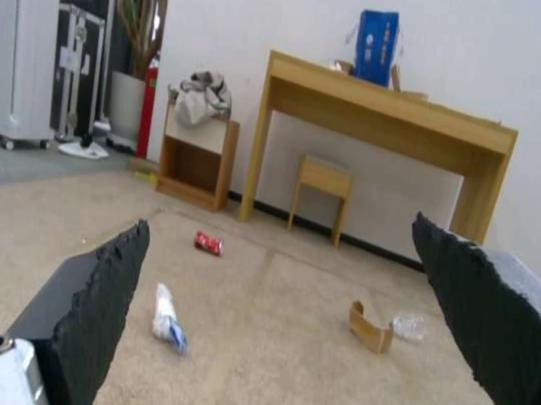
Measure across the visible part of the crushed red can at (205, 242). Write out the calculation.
True size ~ 12.8 cm
Endpoints: (194, 238), (222, 248)
Apparent size = sqrt((222 - 194)**2 + (248 - 238)**2) = 30 px
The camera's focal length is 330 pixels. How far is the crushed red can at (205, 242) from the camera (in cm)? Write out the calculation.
Depth = focal length * true size / apparent size = 330 * 12.8 / 30 = 140.8 cm
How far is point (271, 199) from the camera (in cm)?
243.9
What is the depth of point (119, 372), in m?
0.696
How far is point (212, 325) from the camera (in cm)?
96.0
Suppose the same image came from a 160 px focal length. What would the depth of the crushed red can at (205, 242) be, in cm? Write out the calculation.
Depth = focal length * true size / apparent size = 160 * 12.8 / 30 = 68.3 cm
